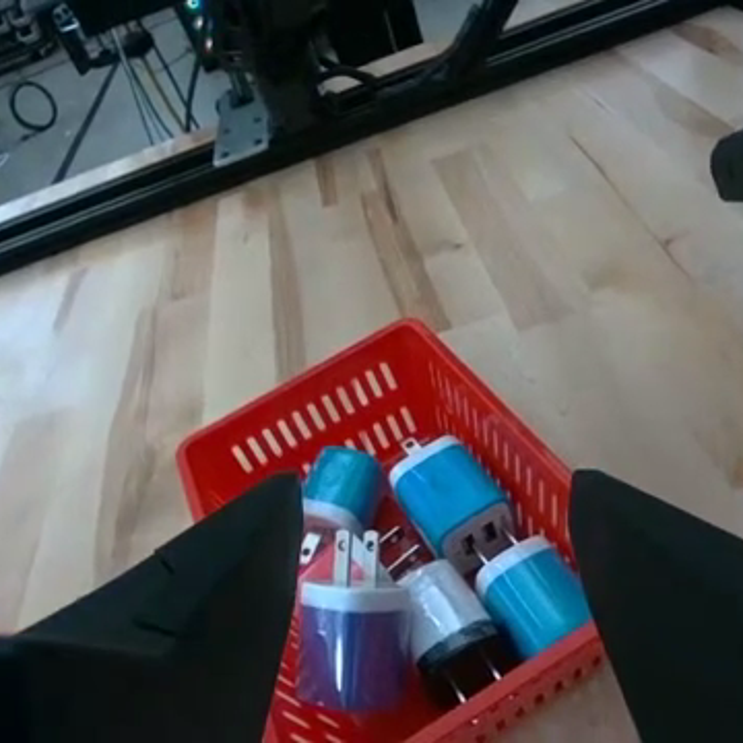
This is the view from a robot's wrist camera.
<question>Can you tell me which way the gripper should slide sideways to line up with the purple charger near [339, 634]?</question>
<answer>left</answer>
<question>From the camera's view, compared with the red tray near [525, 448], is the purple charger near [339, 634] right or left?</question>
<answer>left</answer>
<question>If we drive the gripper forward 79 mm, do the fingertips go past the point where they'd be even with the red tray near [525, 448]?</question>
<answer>nope</answer>
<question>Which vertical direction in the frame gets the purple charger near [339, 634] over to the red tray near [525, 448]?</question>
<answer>up</answer>
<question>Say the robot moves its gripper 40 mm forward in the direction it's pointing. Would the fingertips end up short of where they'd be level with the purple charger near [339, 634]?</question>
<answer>yep</answer>
